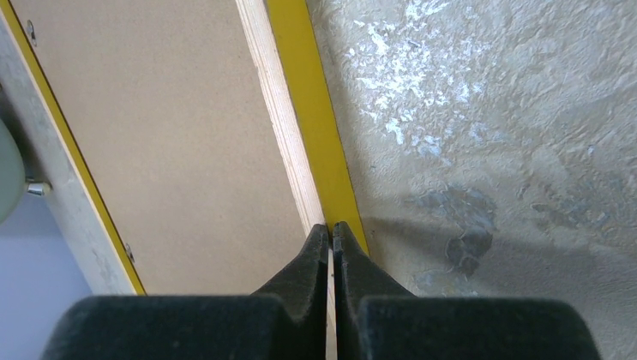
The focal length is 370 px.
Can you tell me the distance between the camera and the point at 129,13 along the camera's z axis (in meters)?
0.216

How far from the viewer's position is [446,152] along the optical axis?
0.122 meters

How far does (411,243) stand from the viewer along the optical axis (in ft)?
0.482

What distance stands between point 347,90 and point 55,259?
779mm

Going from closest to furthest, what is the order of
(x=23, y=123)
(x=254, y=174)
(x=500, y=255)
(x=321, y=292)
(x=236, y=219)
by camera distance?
(x=321, y=292), (x=500, y=255), (x=254, y=174), (x=236, y=219), (x=23, y=123)

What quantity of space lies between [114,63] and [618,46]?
26.5 centimetres

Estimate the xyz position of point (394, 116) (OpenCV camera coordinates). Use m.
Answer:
(0.027, -0.022, 0.131)

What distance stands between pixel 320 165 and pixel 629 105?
0.097 m

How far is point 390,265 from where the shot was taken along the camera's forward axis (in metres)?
0.159

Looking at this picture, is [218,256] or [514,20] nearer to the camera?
[514,20]

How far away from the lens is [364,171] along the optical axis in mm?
149

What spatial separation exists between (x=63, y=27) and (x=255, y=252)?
222 mm

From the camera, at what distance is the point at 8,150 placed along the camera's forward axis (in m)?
0.529

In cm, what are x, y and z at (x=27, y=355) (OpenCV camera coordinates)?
(-53.2, 32.1, 68.9)

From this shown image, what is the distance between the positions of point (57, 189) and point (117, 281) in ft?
0.539

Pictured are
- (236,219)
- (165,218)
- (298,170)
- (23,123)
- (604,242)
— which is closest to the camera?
(604,242)

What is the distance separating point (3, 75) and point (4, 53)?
71mm

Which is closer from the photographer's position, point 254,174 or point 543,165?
point 543,165

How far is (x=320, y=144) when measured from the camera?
0.481ft

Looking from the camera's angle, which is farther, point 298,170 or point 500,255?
point 298,170

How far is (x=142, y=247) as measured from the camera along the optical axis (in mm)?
357

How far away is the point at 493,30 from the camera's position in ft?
0.327

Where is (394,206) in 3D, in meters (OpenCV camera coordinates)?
(0.030, 0.010, 0.145)
